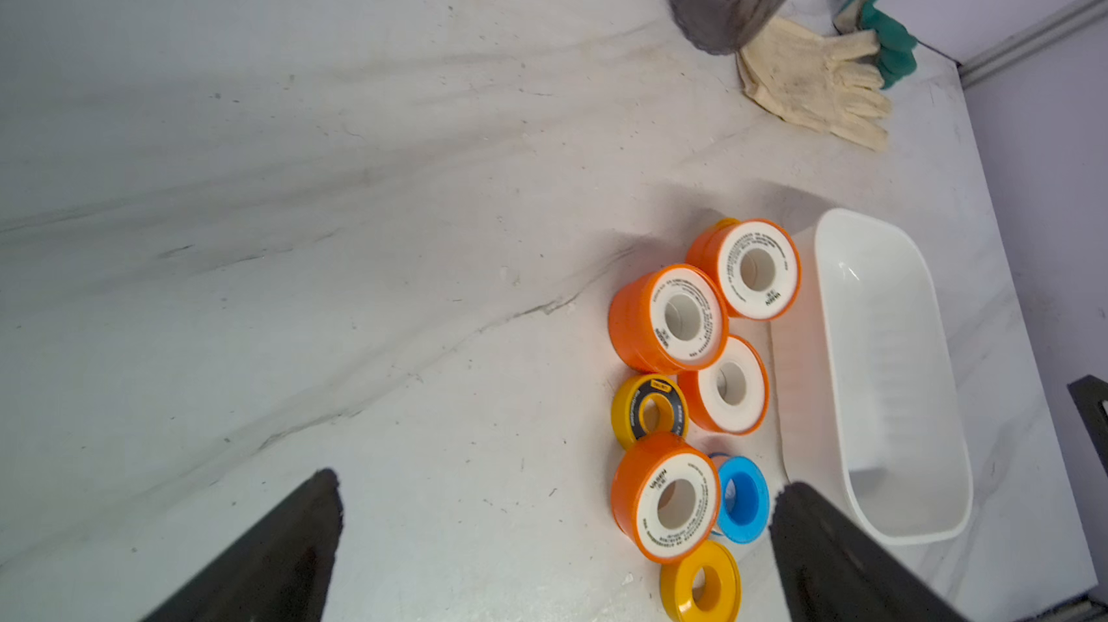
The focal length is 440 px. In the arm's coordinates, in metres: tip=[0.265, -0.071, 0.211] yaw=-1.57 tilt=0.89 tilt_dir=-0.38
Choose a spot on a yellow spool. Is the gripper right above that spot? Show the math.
Yellow spool: pixel (706, 612)
Where the gripper would land: (438, 455)
Error right in the image ≈ 0.183 m
Error up in the image ≈ -0.096 m
Image right, in the arm's axes = (cos(yaw), sin(yaw)) = (cos(-1.57), sin(-1.57)) = (0.001, -1.000)
Image up, in the arm's axes = (-sin(yaw), cos(yaw)) = (1.000, 0.001)
Move = error right * image right + error up * image up = 0.183 * (0.001, -1.000) + (-0.096) * (1.000, 0.001) = (-0.096, -0.183) m
New position = tip + move = (0.265, -0.071) + (-0.096, -0.183) = (0.169, -0.254) m
Distance to move = sqrt((-0.096)^2 + (-0.183)^2) = 0.207 m
Lined up (within 0.02 m)? 0.207 >= 0.02, so no
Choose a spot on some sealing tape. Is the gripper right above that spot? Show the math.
Sealing tape: pixel (667, 487)
Where the gripper would land: (438, 455)
Error right in the image ≈ 0.155 m
Error up in the image ≈ -0.023 m
Image right, in the arm's axes = (cos(yaw), sin(yaw)) = (cos(-1.57), sin(-1.57)) = (0.001, -1.000)
Image up, in the arm's axes = (-sin(yaw), cos(yaw)) = (1.000, 0.001)
Move = error right * image right + error up * image up = 0.155 * (0.001, -1.000) + (-0.023) * (1.000, 0.001) = (-0.023, -0.155) m
New position = tip + move = (0.265, -0.071) + (-0.023, -0.155) = (0.242, -0.226) m
Distance to move = sqrt((-0.023)^2 + (-0.155)^2) = 0.157 m
Lined up (within 0.02 m)? 0.157 >= 0.02, so no
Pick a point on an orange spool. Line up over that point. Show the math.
Orange spool: pixel (667, 314)
Where the gripper would land: (438, 455)
Error right in the image ≈ 0.154 m
Error up in the image ≈ 0.089 m
Image right, in the arm's axes = (cos(yaw), sin(yaw)) = (cos(-1.57), sin(-1.57)) = (0.001, -1.000)
Image up, in the arm's axes = (-sin(yaw), cos(yaw)) = (1.000, 0.001)
Move = error right * image right + error up * image up = 0.154 * (0.001, -1.000) + 0.089 * (1.000, 0.001) = (0.089, -0.154) m
New position = tip + move = (0.265, -0.071) + (0.089, -0.154) = (0.354, -0.225) m
Distance to move = sqrt(0.089^2 + (-0.154)^2) = 0.178 m
Lined up before the move (within 0.02 m)? 0.178 >= 0.02, so no
